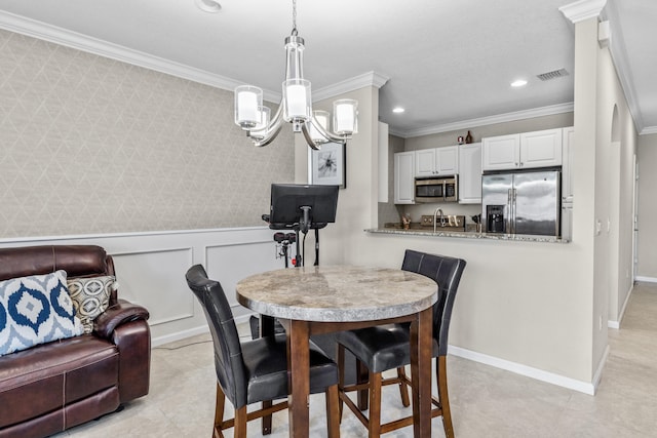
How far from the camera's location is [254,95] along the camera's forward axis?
1.91 metres

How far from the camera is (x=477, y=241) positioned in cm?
286

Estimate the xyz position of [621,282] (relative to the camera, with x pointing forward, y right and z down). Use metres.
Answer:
(3.97, 3.15, 0.68)

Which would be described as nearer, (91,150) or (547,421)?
(547,421)

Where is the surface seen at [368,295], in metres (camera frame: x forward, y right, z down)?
(1.57, 0.17, 0.33)

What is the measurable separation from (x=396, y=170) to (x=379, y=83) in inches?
98.2

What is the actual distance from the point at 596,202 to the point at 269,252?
297 centimetres

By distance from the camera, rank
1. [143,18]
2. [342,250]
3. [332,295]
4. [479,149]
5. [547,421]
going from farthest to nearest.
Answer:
[479,149], [342,250], [143,18], [547,421], [332,295]

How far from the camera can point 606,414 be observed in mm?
2121

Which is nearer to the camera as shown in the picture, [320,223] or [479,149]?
[320,223]

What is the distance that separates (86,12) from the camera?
2.47 meters

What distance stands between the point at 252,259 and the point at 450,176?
311cm

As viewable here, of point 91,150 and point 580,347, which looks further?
point 91,150

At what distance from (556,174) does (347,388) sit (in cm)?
357

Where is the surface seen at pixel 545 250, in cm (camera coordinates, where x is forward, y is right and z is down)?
(252, 148, 22)

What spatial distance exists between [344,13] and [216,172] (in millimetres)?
1946

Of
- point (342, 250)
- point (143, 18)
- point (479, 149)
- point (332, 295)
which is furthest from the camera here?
point (479, 149)

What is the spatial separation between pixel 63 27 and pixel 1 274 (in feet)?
5.79

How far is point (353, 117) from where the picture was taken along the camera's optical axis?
84.8 inches

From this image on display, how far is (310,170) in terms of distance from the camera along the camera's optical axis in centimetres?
416

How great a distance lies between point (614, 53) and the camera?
2.90 metres

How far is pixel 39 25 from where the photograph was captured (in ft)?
8.50

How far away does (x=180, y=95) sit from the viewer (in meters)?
3.41
